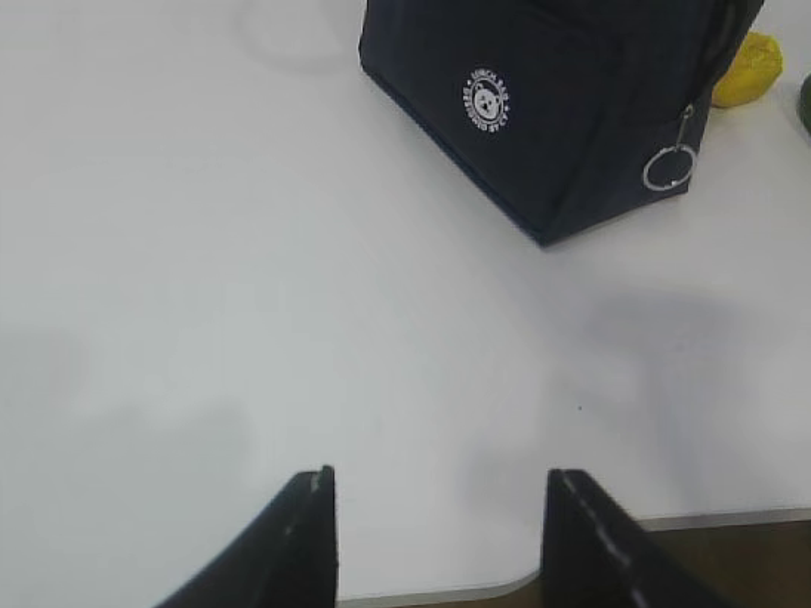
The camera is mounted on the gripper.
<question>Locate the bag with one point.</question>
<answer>(561, 104)</answer>
